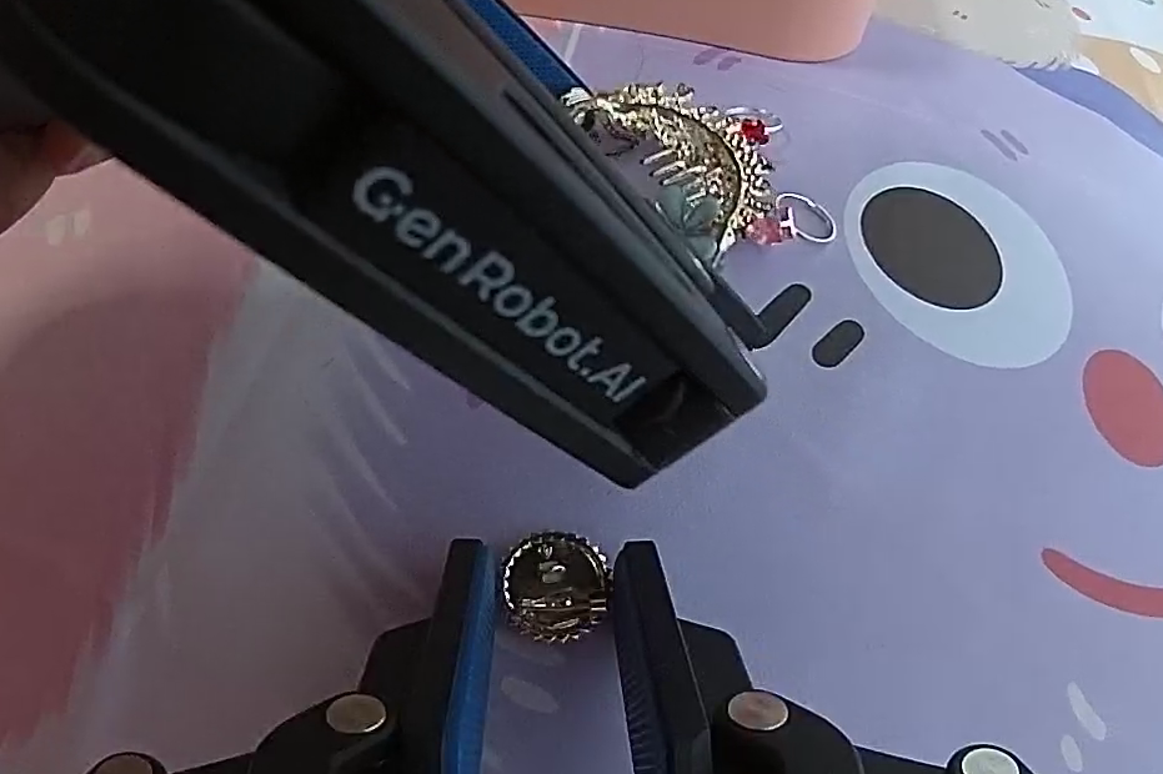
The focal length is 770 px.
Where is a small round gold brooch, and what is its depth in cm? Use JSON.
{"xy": [556, 594], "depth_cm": 12.7}
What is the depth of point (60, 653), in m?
0.12
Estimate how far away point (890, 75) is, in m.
0.21
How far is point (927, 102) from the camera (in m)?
0.21
